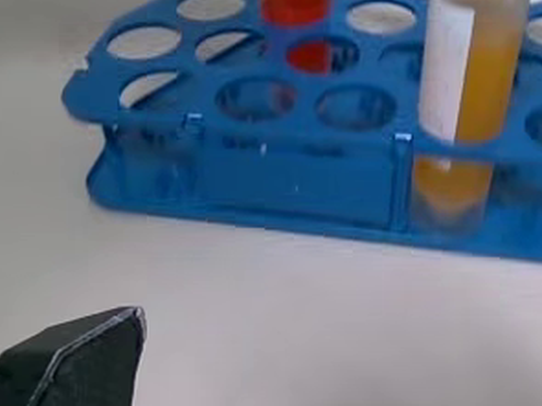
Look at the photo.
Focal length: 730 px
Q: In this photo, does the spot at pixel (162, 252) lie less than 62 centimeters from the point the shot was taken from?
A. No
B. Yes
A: B
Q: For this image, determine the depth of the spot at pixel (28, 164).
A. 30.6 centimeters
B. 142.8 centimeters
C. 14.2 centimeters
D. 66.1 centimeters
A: A
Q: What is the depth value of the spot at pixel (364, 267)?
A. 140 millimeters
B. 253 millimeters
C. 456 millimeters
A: B
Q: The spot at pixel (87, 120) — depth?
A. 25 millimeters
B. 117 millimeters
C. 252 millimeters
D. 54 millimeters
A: C
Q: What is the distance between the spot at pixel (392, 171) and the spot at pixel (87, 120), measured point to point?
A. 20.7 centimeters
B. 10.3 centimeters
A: B
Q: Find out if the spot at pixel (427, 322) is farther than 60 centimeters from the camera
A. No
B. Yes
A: A
